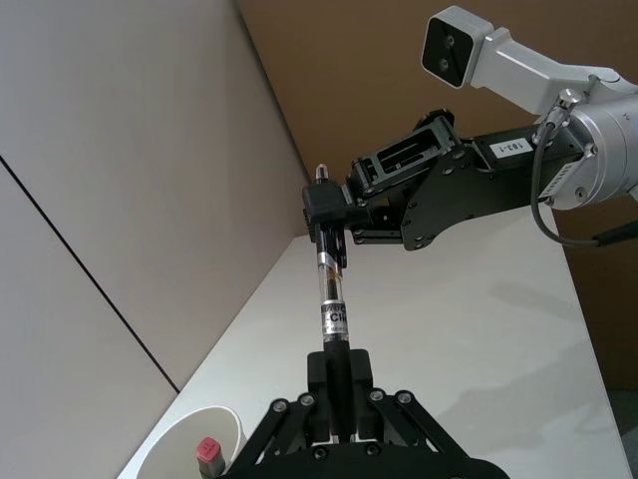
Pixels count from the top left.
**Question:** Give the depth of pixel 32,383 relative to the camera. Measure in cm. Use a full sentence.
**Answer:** Pixel 32,383 has a depth from the camera of 37.8 centimeters.

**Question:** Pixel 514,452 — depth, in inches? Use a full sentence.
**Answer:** In this image, the depth of pixel 514,452 is roughly 12.6 inches.

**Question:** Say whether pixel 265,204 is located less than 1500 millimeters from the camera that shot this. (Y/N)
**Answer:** Y

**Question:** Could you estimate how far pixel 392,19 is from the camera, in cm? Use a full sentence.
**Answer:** Pixel 392,19 lies at roughly 65.5 centimeters from the camera.

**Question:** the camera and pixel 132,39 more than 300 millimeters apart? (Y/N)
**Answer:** Y

